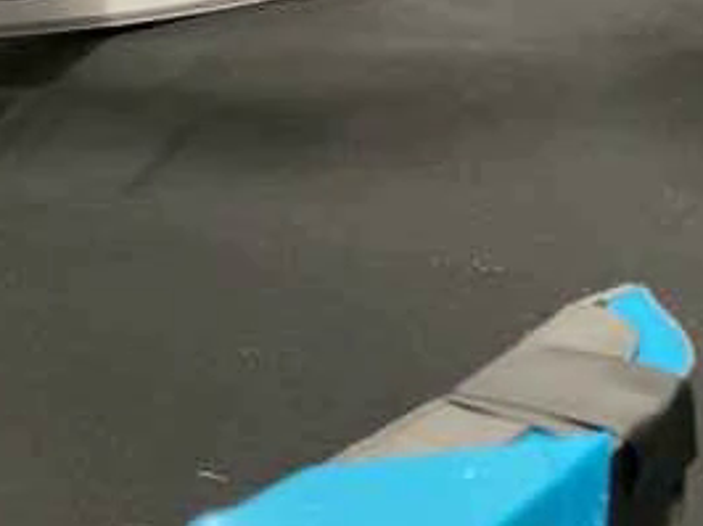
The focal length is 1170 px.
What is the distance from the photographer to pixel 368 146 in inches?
19.87

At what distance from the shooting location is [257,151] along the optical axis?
506mm

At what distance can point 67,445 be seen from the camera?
0.350 metres

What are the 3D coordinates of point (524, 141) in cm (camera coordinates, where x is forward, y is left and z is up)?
(50.1, -7.4, 5.2)

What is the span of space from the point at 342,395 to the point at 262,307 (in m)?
0.058

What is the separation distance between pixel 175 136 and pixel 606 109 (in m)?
0.192

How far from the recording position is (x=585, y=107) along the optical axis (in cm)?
52.6

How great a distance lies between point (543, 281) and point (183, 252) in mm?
131

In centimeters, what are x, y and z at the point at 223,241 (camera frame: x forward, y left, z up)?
(44.3, 4.7, 0.8)

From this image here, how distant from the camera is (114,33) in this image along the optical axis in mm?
638

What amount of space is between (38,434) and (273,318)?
0.082 metres

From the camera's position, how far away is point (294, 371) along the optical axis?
0.371 m

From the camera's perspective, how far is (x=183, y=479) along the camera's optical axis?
0.334 m

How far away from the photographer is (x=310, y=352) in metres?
0.380

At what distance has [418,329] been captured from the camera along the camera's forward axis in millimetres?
387

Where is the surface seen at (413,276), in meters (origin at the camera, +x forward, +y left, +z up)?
(0.414, -0.022, -0.005)

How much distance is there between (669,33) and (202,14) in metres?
0.254

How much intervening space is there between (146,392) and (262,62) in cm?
26.3
